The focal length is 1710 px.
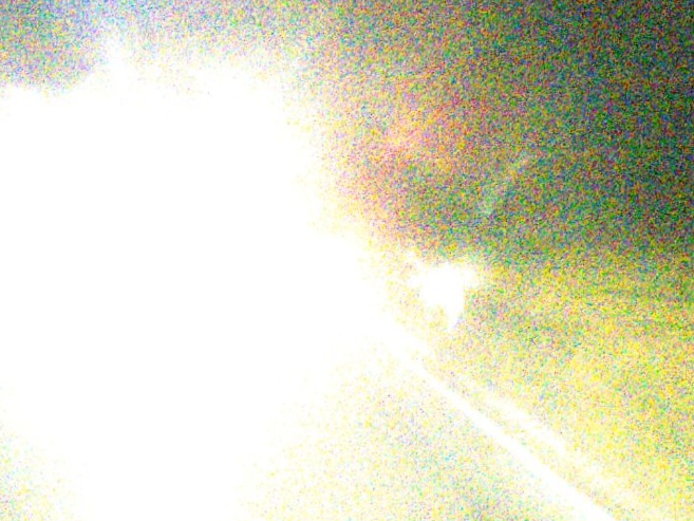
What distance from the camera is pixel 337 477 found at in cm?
1145

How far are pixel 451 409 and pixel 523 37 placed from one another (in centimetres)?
2672

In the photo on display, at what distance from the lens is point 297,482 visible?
438 inches

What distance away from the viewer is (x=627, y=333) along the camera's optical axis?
2105 cm

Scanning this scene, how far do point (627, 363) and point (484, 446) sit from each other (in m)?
5.44

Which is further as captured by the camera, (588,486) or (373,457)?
(373,457)

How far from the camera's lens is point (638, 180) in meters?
35.6

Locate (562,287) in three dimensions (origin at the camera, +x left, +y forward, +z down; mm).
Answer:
(-3500, 27867, 425)

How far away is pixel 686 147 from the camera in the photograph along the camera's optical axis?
97.3 ft

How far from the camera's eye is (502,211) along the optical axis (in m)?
52.5

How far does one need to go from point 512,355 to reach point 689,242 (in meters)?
13.0

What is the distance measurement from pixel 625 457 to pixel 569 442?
1610 millimetres

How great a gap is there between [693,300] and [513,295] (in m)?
4.34

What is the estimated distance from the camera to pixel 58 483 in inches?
420

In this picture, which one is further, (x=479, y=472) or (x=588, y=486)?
(x=479, y=472)

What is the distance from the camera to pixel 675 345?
726 inches

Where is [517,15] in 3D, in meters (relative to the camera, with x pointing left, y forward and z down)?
(-4.12, 41.48, -5.68)

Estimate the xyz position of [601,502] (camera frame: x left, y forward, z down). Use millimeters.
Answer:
(-1510, 10192, 1372)

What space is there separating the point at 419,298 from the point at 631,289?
4.05 meters

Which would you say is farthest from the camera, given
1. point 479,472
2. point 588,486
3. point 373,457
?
point 373,457

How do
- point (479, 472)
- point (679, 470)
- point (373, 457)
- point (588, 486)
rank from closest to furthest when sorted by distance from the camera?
point (679, 470)
point (588, 486)
point (479, 472)
point (373, 457)

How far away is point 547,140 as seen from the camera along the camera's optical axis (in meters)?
39.6
